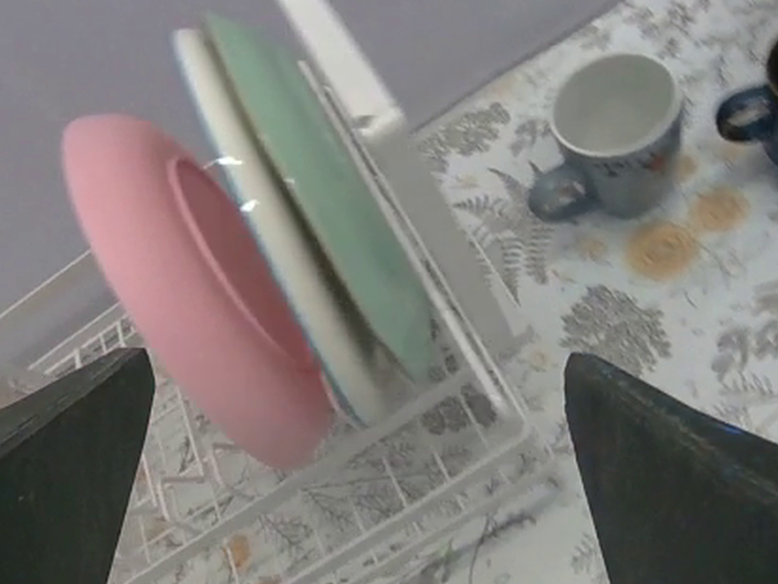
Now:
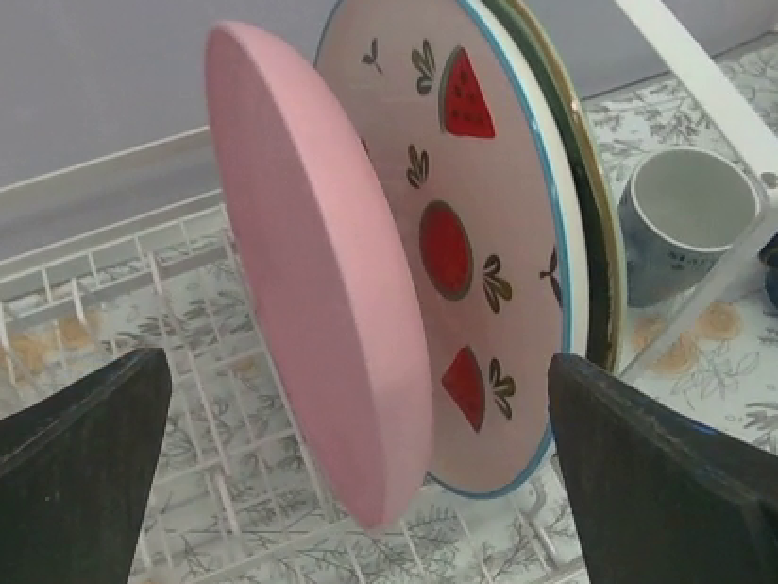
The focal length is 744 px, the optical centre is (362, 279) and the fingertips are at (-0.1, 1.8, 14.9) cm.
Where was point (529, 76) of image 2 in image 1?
[226, 111]
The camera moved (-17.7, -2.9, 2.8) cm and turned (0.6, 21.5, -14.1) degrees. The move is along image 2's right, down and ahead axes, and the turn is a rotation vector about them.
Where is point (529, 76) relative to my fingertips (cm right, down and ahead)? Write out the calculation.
Match in image 1: (226, 111)
Lens distortion: small
Corrected for the turn = (226, 111) rotated by (-0.6, -21.5, 14.1) degrees = (-41, 26)
Disparity in x = -41 - 529 = -570 px
Pixels from centre = -41 - 362 = -403 px
Depth = (focal length × move right - pixels from centre × move ahead) / disparity = (744 × (-17.7) - (-403) × 2.8) / (-570) = (-13168.8 - (-1128.4)) / (-570) = -12040.4 / (-570) = 21.1 cm
Right of the camera = (x - centre x) × depth / focal length = (529 - 362) × 21.1 / 744 = 4.7 cm
Down from the camera = (y - centre y) × depth / focal length = (76 - 279) × 21.1 / 744 = -5.8 cm
Offset = (right, down, depth) - fingertips = (4.7, -5.8, 21.1) - (-0.1, 1.8, 14.9) = (4.8, -7.6, 6.2) cm
Between the fingers? no
